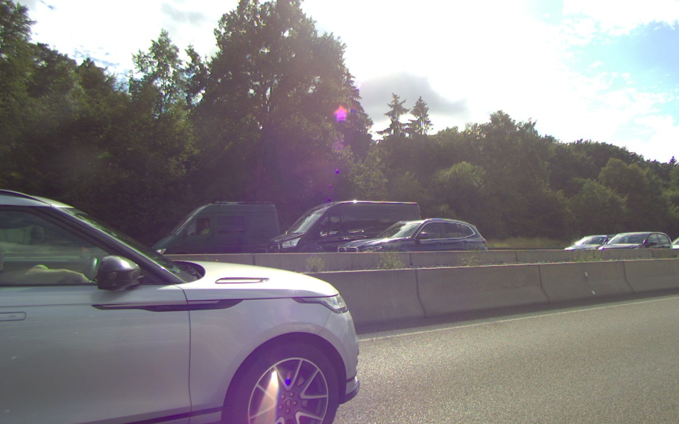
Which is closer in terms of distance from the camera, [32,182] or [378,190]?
[32,182]

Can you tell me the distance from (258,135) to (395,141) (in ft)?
114

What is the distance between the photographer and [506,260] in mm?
10332

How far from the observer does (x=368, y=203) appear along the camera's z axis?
172ft

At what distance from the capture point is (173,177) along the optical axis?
128ft

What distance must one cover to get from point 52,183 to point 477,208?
50789 mm

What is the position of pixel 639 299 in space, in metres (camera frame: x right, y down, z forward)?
(6.52, 1.84, 9.81)

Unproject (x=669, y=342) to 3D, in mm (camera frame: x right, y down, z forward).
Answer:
(4433, 1698, 6055)

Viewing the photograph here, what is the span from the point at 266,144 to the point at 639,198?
198ft

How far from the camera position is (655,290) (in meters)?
11.3

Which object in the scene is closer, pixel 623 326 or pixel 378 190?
pixel 623 326

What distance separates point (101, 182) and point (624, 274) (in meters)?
42.4

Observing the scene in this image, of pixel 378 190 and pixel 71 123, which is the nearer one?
pixel 71 123

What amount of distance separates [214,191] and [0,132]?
53.0 feet

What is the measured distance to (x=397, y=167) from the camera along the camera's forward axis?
7208 centimetres

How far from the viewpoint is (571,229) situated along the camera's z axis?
65.4 meters

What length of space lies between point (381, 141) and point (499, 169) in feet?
73.0

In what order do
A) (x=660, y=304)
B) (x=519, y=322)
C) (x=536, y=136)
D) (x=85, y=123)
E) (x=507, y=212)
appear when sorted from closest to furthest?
(x=519, y=322) < (x=660, y=304) < (x=85, y=123) < (x=507, y=212) < (x=536, y=136)

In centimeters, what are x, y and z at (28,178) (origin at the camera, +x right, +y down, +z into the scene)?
(-2386, -248, 3269)

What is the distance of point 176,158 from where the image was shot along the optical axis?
44.1 meters

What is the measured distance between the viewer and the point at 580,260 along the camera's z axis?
1061cm

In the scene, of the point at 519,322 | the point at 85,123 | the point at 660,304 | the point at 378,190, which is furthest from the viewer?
the point at 378,190

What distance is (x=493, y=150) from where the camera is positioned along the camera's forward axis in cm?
8013
